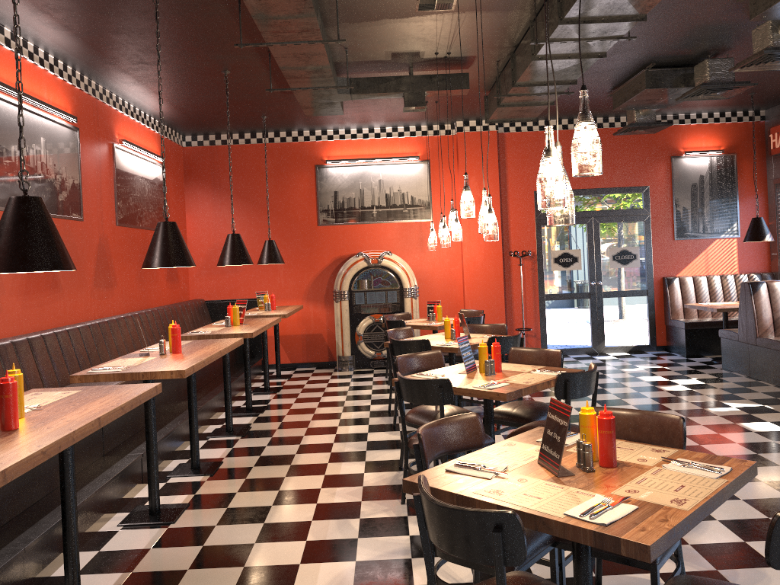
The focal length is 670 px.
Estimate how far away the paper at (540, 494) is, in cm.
233.4
